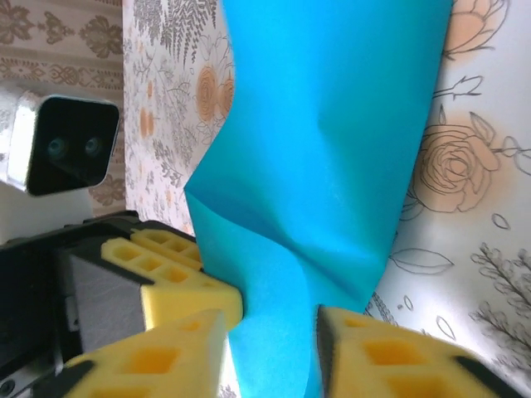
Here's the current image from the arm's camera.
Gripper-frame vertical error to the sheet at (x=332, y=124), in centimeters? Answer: up: 5.0 cm
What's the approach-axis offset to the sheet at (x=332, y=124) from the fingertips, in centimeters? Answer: 3.1 cm
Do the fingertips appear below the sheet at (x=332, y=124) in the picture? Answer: yes
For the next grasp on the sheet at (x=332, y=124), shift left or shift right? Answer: right
